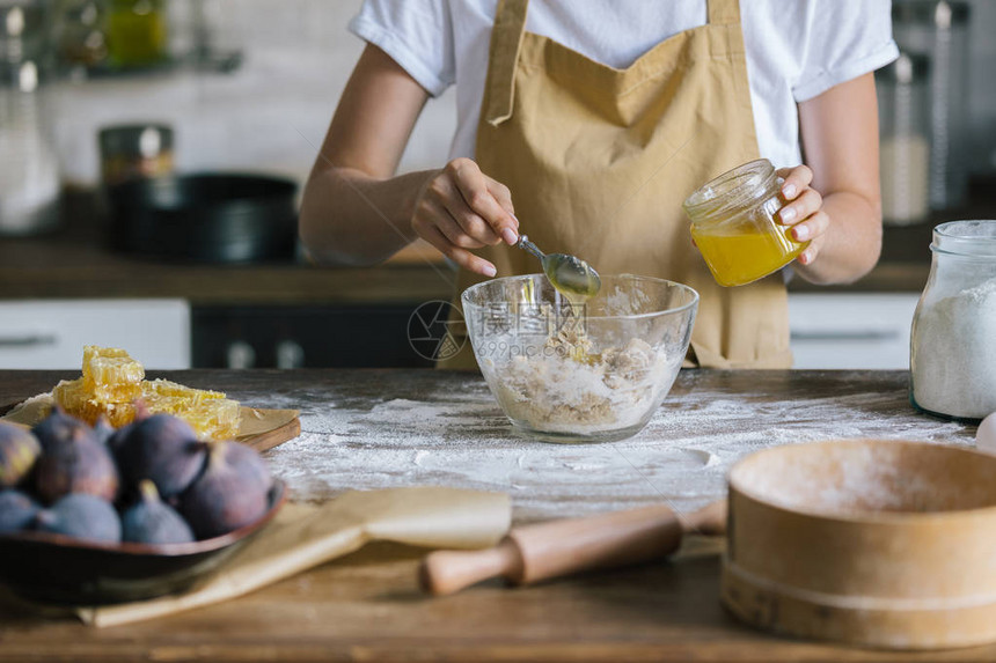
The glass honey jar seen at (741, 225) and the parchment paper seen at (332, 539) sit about 0.55 metres from each other.
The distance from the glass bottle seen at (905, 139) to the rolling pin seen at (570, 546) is 1.58 metres.
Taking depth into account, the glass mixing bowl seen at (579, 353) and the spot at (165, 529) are 0.47 metres apart.
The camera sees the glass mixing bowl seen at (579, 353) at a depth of 1.49 metres.
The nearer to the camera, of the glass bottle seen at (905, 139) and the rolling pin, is the rolling pin.
